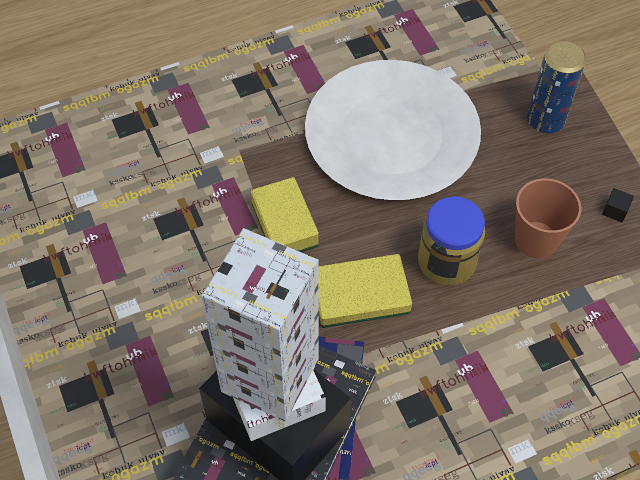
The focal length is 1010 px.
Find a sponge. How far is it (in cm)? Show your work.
Location: (285, 215)
Endpoints: (261, 227), (307, 209)
Apparent size = √((307 − 261)² + (227 − 209)²) = 49 px
Physical size ≈ 6.3 cm
Depth = focal length × physical size ÷ apparent size = 1010 × 6.3 ÷ 49 = 129.9 cm
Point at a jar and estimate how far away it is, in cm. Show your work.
Location: (451, 240)
Endpoints: (439, 283), (462, 198)
Apparent size = √((462 − 439)² + (283 − 198)²) = 88 px
Physical size ≈ 11.3 cm
Depth = focal length × physical size ÷ apparent size = 1010 × 11.3 ÷ 88 = 129.7 cm
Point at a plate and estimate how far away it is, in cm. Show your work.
Location: (392, 129)
Endpoints: (305, 130), (480, 130)
Apparent size = 480 − 305 = 175 px
Physical size ≈ 23.6 cm
Depth = focal length × physical size ÷ apparent size = 1010 × 23.6 ÷ 175 = 136.2 cm
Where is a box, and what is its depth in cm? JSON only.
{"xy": [264, 322], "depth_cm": 81.1}
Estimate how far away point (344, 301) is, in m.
1.22
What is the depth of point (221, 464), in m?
1.09
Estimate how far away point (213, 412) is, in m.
1.07
